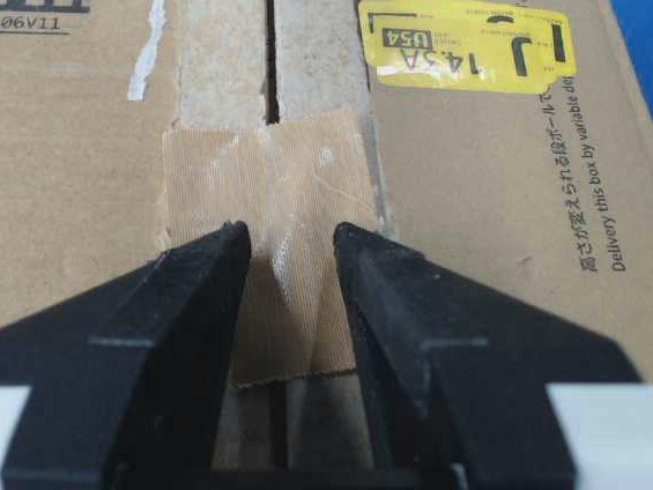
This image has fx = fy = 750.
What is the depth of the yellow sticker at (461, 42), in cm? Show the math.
Actual span ≈ 6.1 cm
Endpoints: (363, 37), (572, 49)
Span in pixels = √((572 − 363)² + (49 − 37)²) = 209 px
Depth = focal length × actual span ÷ span in pixels = 750 × 6.1 ÷ 209 = 21.9 cm
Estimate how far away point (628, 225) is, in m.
0.19
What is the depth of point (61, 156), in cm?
18.2
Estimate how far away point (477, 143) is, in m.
0.19
